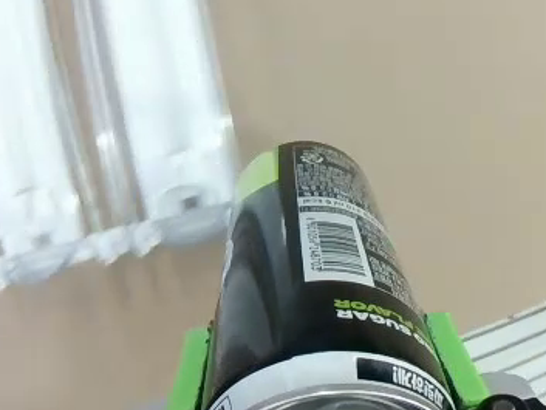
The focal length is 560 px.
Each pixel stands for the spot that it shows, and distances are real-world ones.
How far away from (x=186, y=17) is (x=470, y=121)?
0.242 m

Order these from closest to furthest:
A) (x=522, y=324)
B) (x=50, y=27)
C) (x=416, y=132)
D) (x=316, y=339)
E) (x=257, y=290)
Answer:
1. (x=316, y=339)
2. (x=257, y=290)
3. (x=50, y=27)
4. (x=416, y=132)
5. (x=522, y=324)

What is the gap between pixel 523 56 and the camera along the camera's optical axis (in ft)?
1.431

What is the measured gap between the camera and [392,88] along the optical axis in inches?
16.75

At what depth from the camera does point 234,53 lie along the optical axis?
407 mm

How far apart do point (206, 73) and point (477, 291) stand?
0.946 feet

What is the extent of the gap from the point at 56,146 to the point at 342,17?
0.238m

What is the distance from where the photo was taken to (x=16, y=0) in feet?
1.236

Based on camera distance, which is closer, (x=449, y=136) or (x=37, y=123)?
(x=37, y=123)

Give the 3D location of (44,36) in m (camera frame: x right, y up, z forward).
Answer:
(-0.173, 0.125, 0.383)

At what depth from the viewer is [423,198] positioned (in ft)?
1.442

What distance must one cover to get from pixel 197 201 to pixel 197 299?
77mm

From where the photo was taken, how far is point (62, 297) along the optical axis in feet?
1.352

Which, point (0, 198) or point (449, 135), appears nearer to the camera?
point (0, 198)

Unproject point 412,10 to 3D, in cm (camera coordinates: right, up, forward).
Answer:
(11.0, 15.6, 41.9)

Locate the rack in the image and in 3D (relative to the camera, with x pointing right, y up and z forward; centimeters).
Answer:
(67, 56), at (-15.5, 11.0, 38.9)

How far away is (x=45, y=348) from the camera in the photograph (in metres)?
0.415

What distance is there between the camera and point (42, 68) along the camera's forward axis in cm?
38.6
